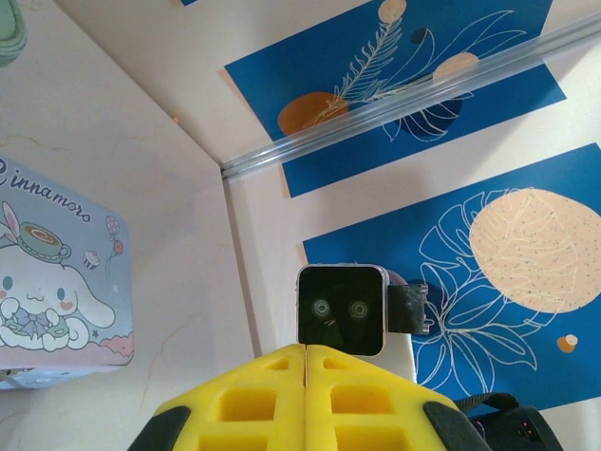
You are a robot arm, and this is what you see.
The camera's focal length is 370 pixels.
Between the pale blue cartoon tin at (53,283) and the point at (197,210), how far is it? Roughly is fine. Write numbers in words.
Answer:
four hundred thirty-eight millimetres
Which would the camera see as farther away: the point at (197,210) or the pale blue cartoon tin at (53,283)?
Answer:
the point at (197,210)
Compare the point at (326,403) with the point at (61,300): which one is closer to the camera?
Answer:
the point at (326,403)
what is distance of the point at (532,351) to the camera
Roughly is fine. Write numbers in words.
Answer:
six hundred thirty-five millimetres
